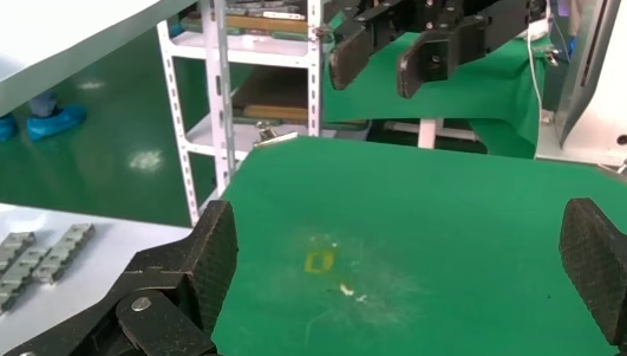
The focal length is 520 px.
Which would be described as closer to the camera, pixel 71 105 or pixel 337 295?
pixel 337 295

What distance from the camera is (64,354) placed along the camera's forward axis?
0.098m

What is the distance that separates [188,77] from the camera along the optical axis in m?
2.964

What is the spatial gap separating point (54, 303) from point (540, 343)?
0.601m

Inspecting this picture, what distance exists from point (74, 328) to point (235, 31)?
1587 millimetres

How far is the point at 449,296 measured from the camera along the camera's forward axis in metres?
0.543

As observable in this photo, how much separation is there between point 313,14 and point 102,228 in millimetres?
819

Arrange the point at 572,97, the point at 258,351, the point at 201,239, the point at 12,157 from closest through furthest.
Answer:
the point at 201,239
the point at 258,351
the point at 572,97
the point at 12,157

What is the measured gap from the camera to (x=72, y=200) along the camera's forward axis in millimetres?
2112

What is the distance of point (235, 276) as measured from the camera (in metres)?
0.573

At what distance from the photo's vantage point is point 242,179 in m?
0.732

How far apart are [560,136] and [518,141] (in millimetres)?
623

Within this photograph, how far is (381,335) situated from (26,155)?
232.7 cm

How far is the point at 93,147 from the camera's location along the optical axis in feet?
8.061

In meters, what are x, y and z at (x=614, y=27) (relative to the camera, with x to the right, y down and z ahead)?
(0.981, -0.489, 1.584)

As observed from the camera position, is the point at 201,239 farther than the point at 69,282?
No

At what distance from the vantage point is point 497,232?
631 millimetres

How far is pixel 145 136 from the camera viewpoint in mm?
2529

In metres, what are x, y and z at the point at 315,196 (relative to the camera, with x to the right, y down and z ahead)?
(0.005, 0.026, 0.696)

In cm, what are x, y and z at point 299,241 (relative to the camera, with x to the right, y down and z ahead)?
(-1.5, 7.6, 61.9)

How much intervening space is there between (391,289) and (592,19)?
1578mm

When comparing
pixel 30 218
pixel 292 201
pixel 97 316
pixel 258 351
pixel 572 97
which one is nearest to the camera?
pixel 97 316

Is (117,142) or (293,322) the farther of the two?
(117,142)
